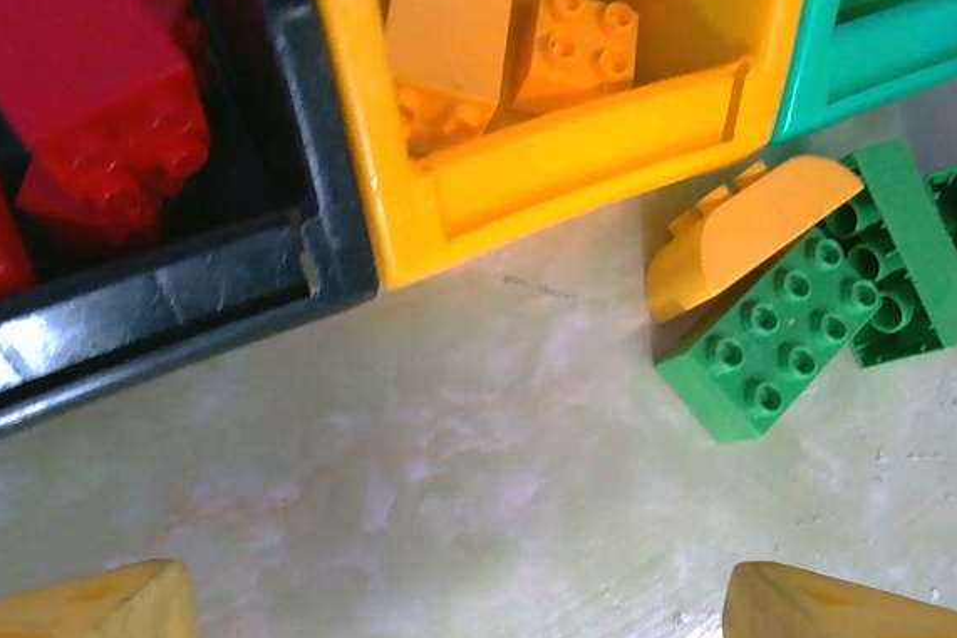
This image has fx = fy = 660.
1. Suppose the green eight-stud brick at column 778, row 340 stays put and the gripper edges left from the camera's view. Does the gap between them shrink?
No
2. To keep the green eight-stud brick at column 778, row 340 in view, which half of the photo should you cover, the right or left?
Left
3. Sorting by position in the frame with the lowest in the image listed first, which of the green eight-stud brick at column 778, row 340 or the orange-yellow curved brick at column 753, row 231 comes first?
The green eight-stud brick
